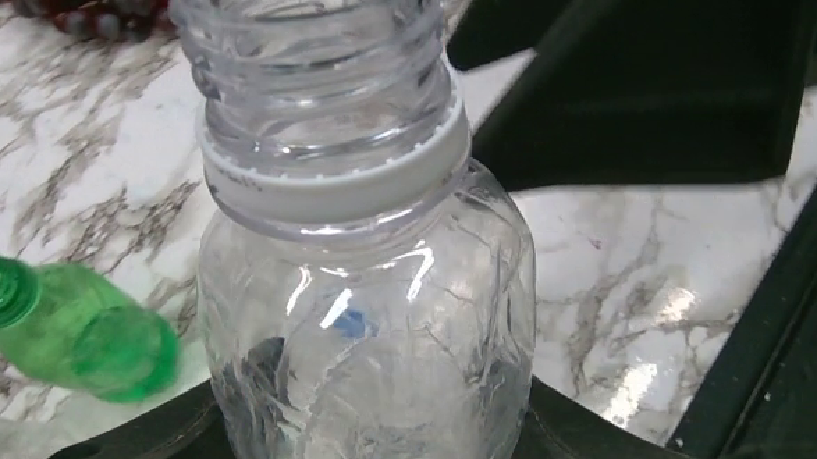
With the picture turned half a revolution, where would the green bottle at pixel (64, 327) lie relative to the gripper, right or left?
Right.
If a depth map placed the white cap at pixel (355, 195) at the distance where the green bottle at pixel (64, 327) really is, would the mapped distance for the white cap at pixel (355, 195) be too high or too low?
Too high.
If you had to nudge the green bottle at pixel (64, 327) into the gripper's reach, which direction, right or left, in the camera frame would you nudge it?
Right.
